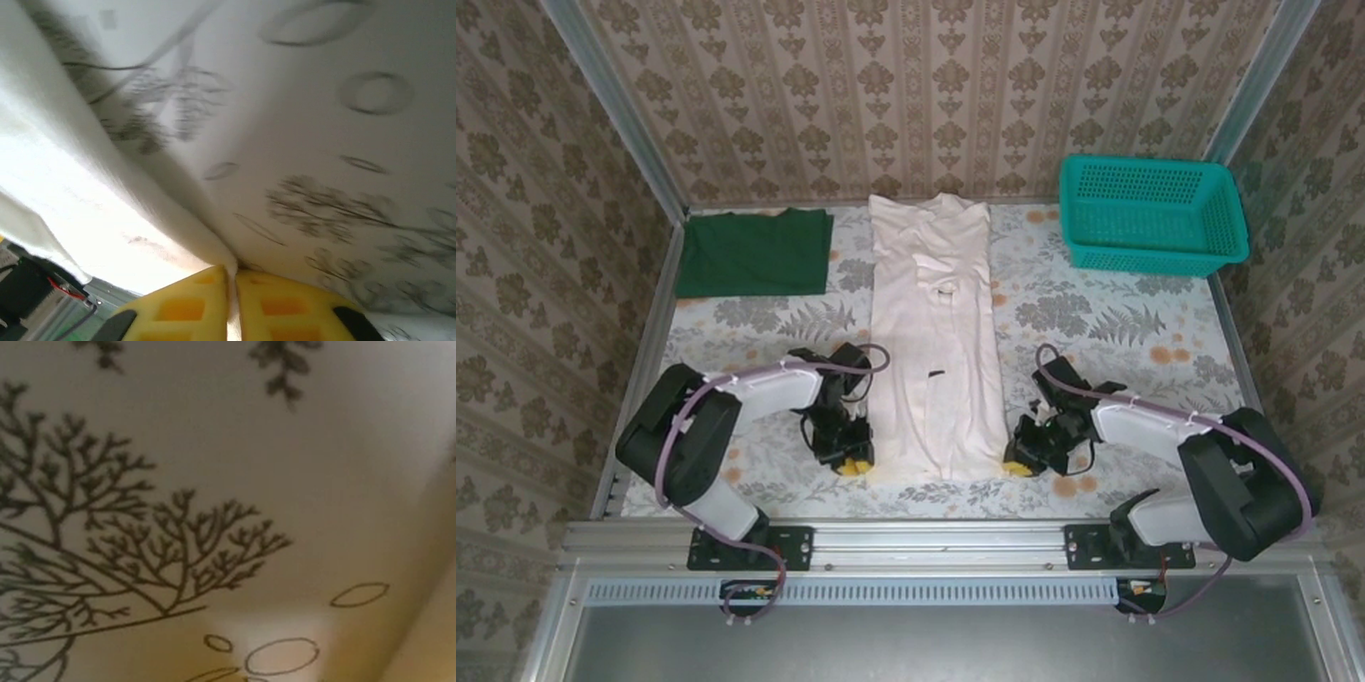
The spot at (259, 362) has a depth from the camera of 4.1 cm.
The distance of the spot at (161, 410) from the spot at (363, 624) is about 4.0 cm.
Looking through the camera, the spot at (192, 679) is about 7.5 cm away.
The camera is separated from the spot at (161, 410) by 4.3 cm.
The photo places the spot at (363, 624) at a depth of 7.1 cm.
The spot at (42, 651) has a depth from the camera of 6.4 cm.
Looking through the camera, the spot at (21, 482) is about 4.7 cm away.
